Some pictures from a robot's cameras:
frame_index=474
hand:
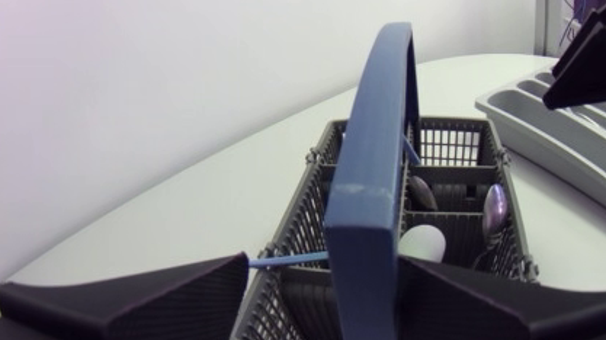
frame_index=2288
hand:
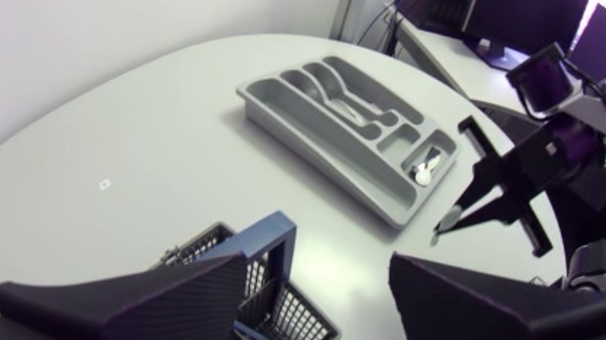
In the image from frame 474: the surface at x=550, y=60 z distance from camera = 61.6 centimetres.
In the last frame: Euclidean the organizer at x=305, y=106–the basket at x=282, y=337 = 38.8 centimetres.
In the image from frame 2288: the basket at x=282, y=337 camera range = 32.4 centimetres.
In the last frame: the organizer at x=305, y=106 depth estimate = 57.7 centimetres.
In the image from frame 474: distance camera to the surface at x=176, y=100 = 50.0 centimetres.
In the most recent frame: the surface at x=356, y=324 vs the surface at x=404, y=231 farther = The surface at x=404, y=231.
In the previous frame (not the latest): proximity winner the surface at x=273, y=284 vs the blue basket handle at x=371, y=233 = The blue basket handle at x=371, y=233.
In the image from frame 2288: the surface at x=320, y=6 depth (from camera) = 114.1 centimetres.
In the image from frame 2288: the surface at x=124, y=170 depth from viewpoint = 45.6 centimetres.
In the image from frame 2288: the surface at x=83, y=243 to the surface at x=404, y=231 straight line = 46.1 centimetres.
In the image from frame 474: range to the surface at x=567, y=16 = 92.3 centimetres.
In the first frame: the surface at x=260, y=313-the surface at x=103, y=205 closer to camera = The surface at x=260, y=313.
